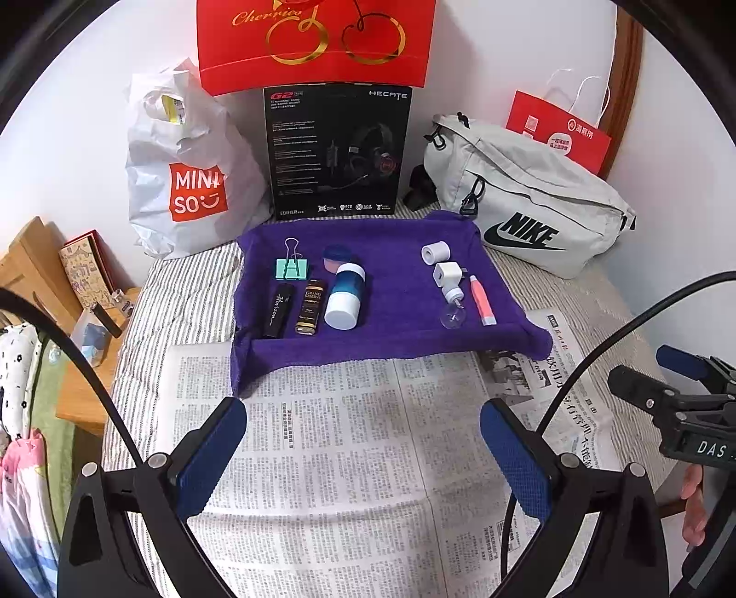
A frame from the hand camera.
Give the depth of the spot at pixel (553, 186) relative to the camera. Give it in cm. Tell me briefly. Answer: 34.9 centimeters or so.
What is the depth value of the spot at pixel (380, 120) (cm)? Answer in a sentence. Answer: I'd estimate 33.8 centimeters.
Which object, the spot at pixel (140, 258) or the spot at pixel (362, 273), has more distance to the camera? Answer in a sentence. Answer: It would be the spot at pixel (140, 258).
